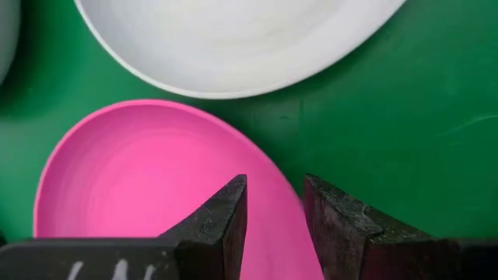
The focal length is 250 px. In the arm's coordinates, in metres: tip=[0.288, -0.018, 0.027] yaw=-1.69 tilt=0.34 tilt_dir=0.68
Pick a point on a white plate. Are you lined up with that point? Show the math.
White plate: at (212, 49)
Going straight down, the gripper lands at: (279, 177)
Gap right in the image: about -0.036 m
Gap up in the image: about 0.064 m
Image right, in the arm's axes = (cos(yaw), sin(yaw)) = (cos(-1.69), sin(-1.69)) = (-0.119, -0.993)
Image up, in the arm's axes = (-sin(yaw), cos(yaw)) = (0.993, -0.119)
Move = gap right * image right + gap up * image up = -0.036 * (-0.119, -0.993) + 0.064 * (0.993, -0.119) = (0.068, 0.028) m
Target = tip + move = (0.288, -0.018) + (0.068, 0.028) = (0.356, 0.010) m
Length of the move = sqrt(0.068^2 + 0.028^2) = 0.074 m
Lined up (within 0.02 m)? 0.074 >= 0.02, so no
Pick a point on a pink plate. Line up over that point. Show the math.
Pink plate: at (149, 155)
Going straight down, the gripper lands at: (279, 177)
Gap right in the image: about -0.081 m
Gap up in the image: about 0.006 m
Image right, in the arm's axes = (cos(yaw), sin(yaw)) = (cos(-1.69), sin(-1.69)) = (-0.119, -0.993)
Image up, in the arm's axes = (-sin(yaw), cos(yaw)) = (0.993, -0.119)
Move = gap right * image right + gap up * image up = -0.081 * (-0.119, -0.993) + 0.006 * (0.993, -0.119) = (0.016, 0.080) m
Target = tip + move = (0.288, -0.018) + (0.016, 0.080) = (0.304, 0.062) m
Length of the move = sqrt(0.016^2 + 0.080^2) = 0.082 m
Lined up already (within 0.02 m)? 0.082 >= 0.02, so no
